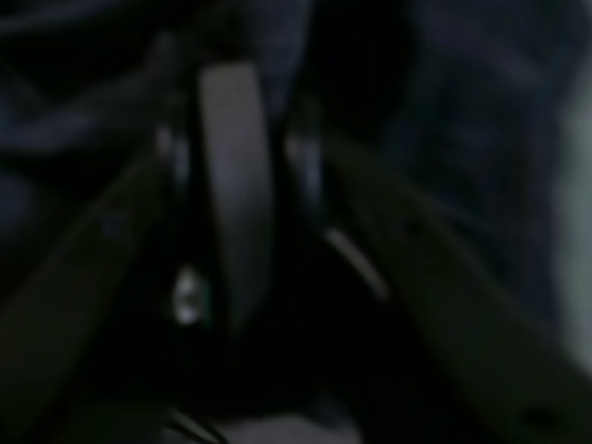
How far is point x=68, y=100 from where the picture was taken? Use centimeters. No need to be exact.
13 centimeters
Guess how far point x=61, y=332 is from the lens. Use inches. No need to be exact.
3 inches
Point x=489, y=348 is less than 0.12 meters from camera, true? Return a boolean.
true
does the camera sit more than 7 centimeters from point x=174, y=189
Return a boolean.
true
